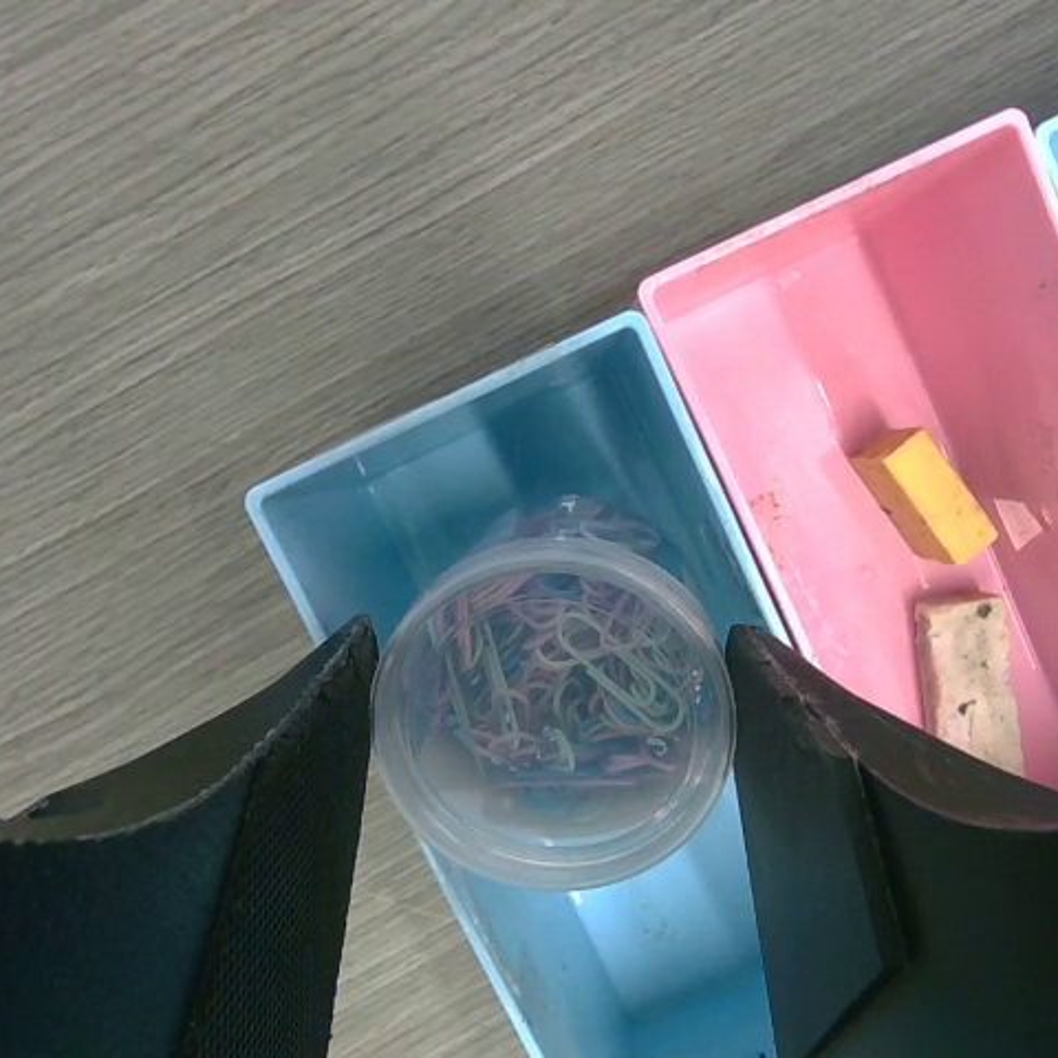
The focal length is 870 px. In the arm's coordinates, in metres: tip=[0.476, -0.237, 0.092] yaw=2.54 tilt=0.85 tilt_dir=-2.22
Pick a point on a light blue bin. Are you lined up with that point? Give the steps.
Light blue bin: at (640, 968)
Where the gripper would land, going straight down: (562, 640)
Error right in the picture ≈ 0.024 m
Error up in the picture ≈ -0.098 m
Picture right, in the arm's axes = (cos(yaw), sin(yaw)) = (cos(2.54), sin(2.54)) = (-0.824, 0.566)
Picture up, in the arm's axes = (-sin(yaw), cos(yaw)) = (-0.566, -0.824)
Move = error right × picture right + error up × picture up = 0.024 × (-0.824, 0.566) + (-0.098) × (-0.566, -0.824) = (0.036, 0.094) m
New position = tip + move = (0.476, -0.237) + (0.036, 0.094) = (0.512, -0.143) m
Length of the move = √(0.036² + 0.094²) = 0.101 m
Lined up (within 0.02 m)? 0.101 ≥ 0.02, so no
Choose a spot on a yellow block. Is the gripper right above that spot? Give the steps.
Yellow block: at (911, 474)
Where the gripper would land, going straight down: (562, 640)
Error right in the picture ≈ 0.083 m
Error up in the picture ≈ 0.030 m
Picture right, in the arm's axes = (cos(yaw), sin(yaw)) = (cos(2.54), sin(2.54)) = (-0.824, 0.566)
Picture up, in the arm's axes = (-sin(yaw), cos(yaw)) = (-0.566, -0.824)
Move = error right × picture right + error up × picture up = 0.083 × (-0.824, 0.566) + 0.030 × (-0.566, -0.824) = (-0.085, 0.022) m
New position = tip + move = (0.476, -0.237) + (-0.085, 0.022) = (0.391, -0.215) m
Length of the move = √((-0.085)² + 0.022²) = 0.088 m
Lined up (within 0.02 m)? 0.088 ≥ 0.02, so no
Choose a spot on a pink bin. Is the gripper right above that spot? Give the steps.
Pink bin: at (915, 298)
Where the gripper would land, going straight down: (562, 640)
Error right in the picture ≈ 0.085 m
Error up in the picture ≈ 0.072 m
Picture right, in the arm's axes = (cos(yaw), sin(yaw)) = (cos(2.54), sin(2.54)) = (-0.824, 0.566)
Picture up, in the arm's axes = (-sin(yaw), cos(yaw)) = (-0.566, -0.824)
Move = error right × picture right + error up × picture up = 0.085 × (-0.824, 0.566) + 0.072 × (-0.566, -0.824) = (-0.111, -0.011) m
New position = tip + move = (0.476, -0.237) + (-0.111, -0.011) = (0.365, -0.248) m
Length of the move = √((-0.111)² + (-0.011)²) = 0.112 m
Lined up (within 0.02 m)? 0.112 ≥ 0.02, so no
